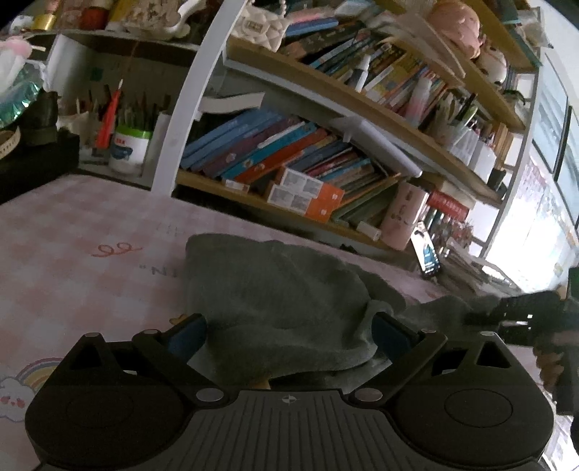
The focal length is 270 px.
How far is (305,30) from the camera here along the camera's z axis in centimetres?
44.2

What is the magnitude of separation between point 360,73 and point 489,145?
0.440 metres

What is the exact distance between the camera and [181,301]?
0.221 metres

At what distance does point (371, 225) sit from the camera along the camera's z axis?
0.629m

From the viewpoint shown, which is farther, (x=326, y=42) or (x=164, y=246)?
(x=326, y=42)

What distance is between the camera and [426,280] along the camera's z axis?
64.8 cm

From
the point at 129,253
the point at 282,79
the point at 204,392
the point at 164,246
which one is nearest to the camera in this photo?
the point at 204,392

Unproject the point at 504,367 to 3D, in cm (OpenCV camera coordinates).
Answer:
(7.1, 3.9, 6.2)

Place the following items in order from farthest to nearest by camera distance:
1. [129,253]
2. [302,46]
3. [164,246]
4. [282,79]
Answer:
1. [282,79]
2. [302,46]
3. [164,246]
4. [129,253]

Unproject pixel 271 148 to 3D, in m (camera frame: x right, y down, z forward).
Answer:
(-0.041, -0.218, 0.549)

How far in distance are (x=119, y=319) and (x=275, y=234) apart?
0.350 metres

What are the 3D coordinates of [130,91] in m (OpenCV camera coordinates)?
(-0.444, -0.440, 0.557)

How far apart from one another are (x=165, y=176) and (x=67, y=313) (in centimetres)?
35.9

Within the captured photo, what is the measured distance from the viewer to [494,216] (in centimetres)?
74.6

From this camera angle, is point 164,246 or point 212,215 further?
point 212,215

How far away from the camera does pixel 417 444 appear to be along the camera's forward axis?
1.60 inches

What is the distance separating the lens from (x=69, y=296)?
0.156m

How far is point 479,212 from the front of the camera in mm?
777

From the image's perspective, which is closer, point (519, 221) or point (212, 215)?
point (212, 215)

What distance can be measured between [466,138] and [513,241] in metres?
1.230

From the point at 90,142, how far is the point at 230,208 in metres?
0.393

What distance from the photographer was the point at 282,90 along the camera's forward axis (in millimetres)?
609

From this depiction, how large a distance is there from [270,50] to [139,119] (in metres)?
0.353
